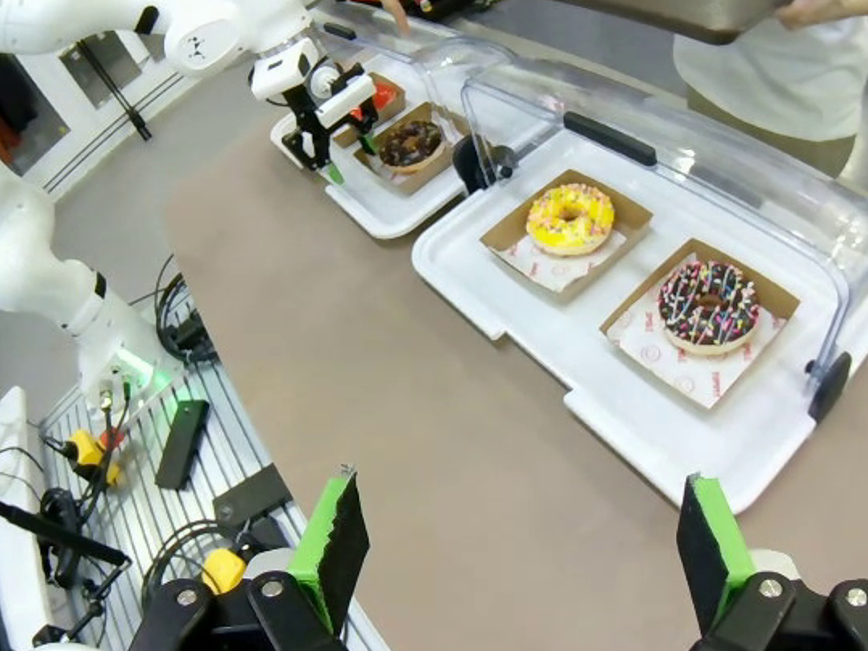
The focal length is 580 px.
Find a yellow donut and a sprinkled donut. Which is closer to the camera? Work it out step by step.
Yellow donut: at (572, 218), depth: about 62.5 cm
Sprinkled donut: at (707, 300), depth: about 49.9 cm
Comparison: 49.9 < 62.5
Closer: sprinkled donut
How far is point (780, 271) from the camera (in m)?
0.531
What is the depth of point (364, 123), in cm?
75.4
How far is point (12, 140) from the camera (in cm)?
288.6
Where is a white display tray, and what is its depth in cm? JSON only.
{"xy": [739, 443], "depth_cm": 44.7}
